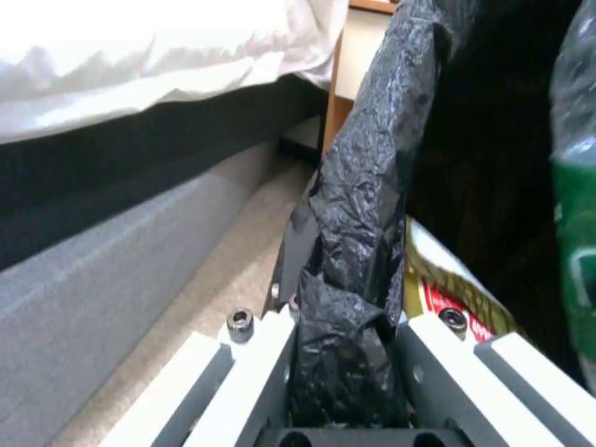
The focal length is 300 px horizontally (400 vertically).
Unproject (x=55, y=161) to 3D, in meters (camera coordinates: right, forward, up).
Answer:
(-0.258, 0.318, 0.051)

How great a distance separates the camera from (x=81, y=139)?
0.332m

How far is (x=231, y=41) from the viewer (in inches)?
16.86

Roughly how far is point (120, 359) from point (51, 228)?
0.637 feet

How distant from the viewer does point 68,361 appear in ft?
1.226

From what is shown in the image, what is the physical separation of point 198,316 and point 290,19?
0.428 m

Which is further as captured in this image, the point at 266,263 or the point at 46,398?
the point at 266,263

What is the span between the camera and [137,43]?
30.9 cm

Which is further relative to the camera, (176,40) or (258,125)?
(258,125)

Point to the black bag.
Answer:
(365,187)

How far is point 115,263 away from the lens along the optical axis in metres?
0.408

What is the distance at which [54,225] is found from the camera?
0.342 m

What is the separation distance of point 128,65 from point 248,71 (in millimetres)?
212

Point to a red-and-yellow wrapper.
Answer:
(447, 286)

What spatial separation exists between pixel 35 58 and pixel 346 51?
595mm

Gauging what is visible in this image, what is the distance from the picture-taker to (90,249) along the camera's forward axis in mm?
372

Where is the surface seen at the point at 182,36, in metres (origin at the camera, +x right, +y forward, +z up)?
(-0.138, 0.354, 0.166)

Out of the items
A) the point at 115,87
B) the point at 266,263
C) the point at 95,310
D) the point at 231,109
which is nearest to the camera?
the point at 115,87

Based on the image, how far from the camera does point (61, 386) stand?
0.373m
